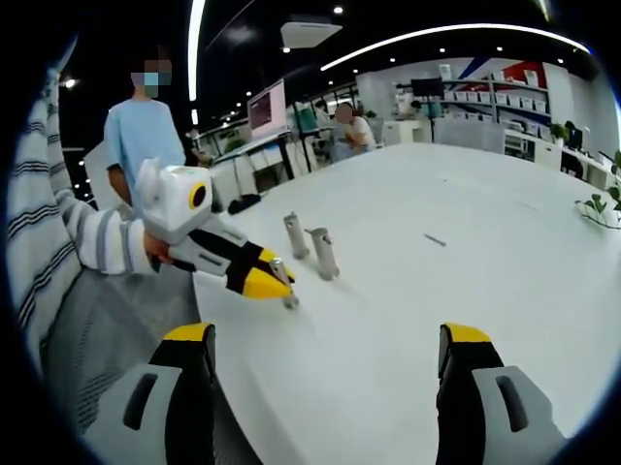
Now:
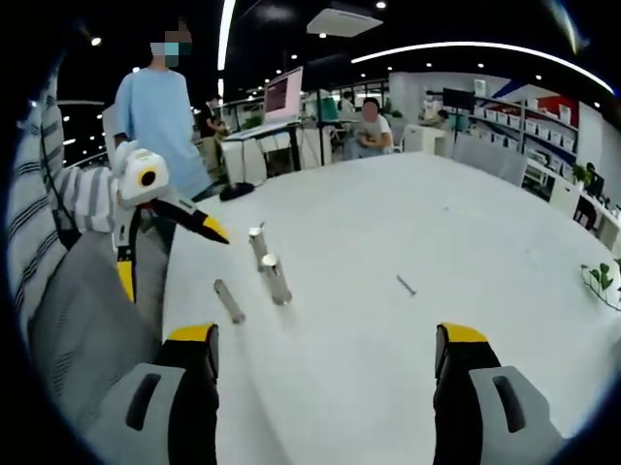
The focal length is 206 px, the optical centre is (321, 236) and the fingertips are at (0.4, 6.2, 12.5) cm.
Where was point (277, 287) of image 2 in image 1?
[324, 263]
